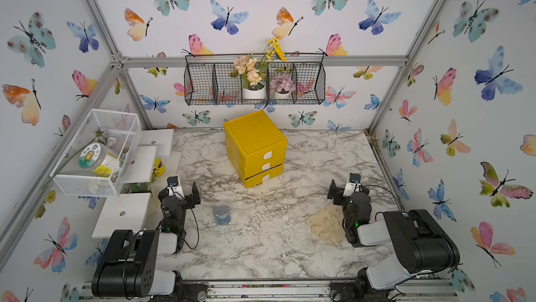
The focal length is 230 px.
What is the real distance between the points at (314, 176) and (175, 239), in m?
0.662
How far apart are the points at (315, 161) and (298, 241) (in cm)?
39.9
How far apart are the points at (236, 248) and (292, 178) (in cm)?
39.2
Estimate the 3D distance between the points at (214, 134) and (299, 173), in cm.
49.1
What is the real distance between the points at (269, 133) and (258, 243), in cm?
42.1
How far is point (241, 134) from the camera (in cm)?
92.0
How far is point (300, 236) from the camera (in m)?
0.888
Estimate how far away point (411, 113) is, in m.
0.969
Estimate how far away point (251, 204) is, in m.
0.966
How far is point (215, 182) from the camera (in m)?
1.038
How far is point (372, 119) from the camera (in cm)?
121.3
